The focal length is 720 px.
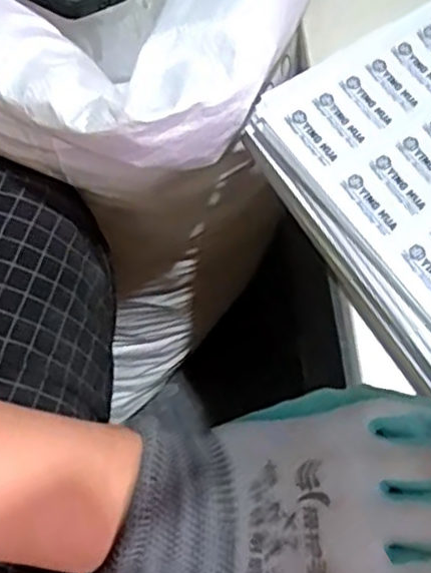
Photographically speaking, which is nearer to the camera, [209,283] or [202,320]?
[209,283]

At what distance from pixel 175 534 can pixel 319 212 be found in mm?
168

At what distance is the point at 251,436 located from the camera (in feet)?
1.10

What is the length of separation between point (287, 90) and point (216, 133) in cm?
4.6

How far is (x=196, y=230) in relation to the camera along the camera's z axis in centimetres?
54.8

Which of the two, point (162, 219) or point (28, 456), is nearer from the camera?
point (28, 456)

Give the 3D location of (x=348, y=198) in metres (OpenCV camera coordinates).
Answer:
(0.069, -0.046, 0.370)

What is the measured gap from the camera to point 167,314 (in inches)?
27.36

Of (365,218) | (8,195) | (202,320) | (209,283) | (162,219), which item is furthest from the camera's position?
(202,320)

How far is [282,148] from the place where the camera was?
1.261 feet

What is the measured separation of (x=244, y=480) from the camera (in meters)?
0.32

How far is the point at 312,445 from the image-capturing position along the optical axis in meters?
0.32

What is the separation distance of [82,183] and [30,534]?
24.1cm

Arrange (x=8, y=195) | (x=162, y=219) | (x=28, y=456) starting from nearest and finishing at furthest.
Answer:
(x=28, y=456) < (x=8, y=195) < (x=162, y=219)

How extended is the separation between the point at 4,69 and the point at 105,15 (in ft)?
0.39

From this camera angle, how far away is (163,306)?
67.8 centimetres

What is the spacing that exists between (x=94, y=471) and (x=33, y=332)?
0.15 m

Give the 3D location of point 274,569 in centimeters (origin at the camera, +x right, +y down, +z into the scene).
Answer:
(2.4, 11.2, 31.0)

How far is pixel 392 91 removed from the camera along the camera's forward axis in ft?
1.27

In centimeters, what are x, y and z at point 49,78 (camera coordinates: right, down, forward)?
(-8.8, -11.0, 37.2)

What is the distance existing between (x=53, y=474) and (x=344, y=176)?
0.654 feet

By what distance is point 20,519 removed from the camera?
0.31 meters

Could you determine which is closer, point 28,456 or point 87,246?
point 28,456
